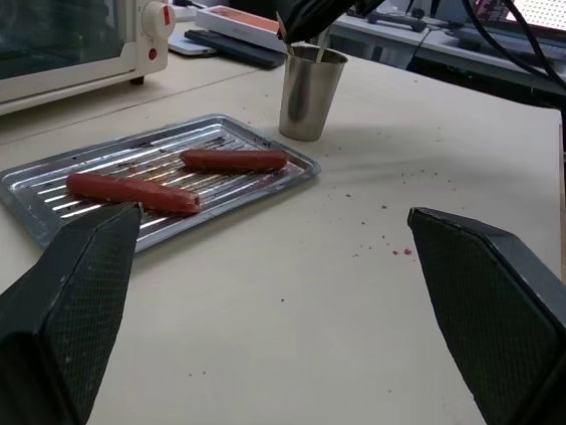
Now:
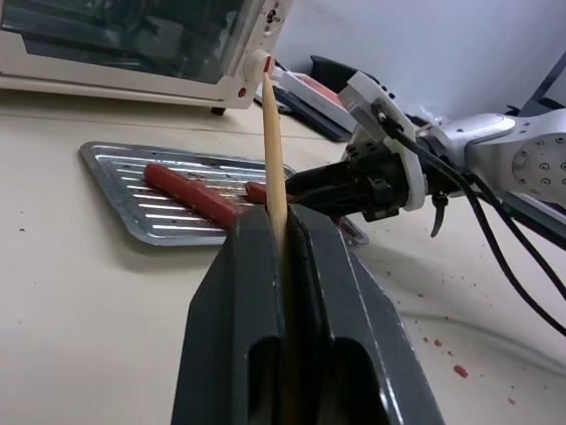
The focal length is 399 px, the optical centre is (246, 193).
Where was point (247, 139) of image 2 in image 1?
[176, 100]
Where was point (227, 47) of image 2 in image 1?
[117, 11]
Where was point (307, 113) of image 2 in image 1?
[233, 47]
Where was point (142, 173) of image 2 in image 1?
[65, 186]
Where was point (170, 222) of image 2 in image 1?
hidden
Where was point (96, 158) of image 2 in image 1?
[12, 188]
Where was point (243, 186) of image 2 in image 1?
[179, 157]
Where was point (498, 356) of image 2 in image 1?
hidden
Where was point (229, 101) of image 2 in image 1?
[142, 69]
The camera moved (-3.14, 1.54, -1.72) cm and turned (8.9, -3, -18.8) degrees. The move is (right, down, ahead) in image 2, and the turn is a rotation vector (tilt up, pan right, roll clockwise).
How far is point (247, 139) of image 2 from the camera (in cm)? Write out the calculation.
Same point in image 1: (176, 100)
Lens distortion: small
Without the rotation = (176, 100) rotated by (-8.9, 3, 18.8) degrees = (221, 149)
Parallax in x = 221 - 247 = -26 px
Pixels from centre = 221 - 246 = -25 px
Depth = (focal length × move right - pixels from centre × move ahead) / parallax = (399 × (-3.14) - (-25) × (-1.72)) / (-26) = (-1252.86 - 43) / (-26) = -1295.86 / (-26) = 49.8 cm
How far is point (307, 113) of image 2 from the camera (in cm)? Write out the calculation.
Same point in image 1: (233, 47)
Lens distortion: small
Without the rotation = (233, 47) rotated by (-8.9, 3, 18.8) degrees = (290, 119)
Parallax in x = 290 - 307 = -17 px
Pixels from centre = 290 - 246 = 44 px
Depth = (focal length × move right - pixels from centre × move ahead) / parallax = (399 × (-3.14) - 44 × (-1.72)) / (-17) = (-1252.86 - (-75.68)) / (-17) = -1177.18 / (-17) = 69.2 cm
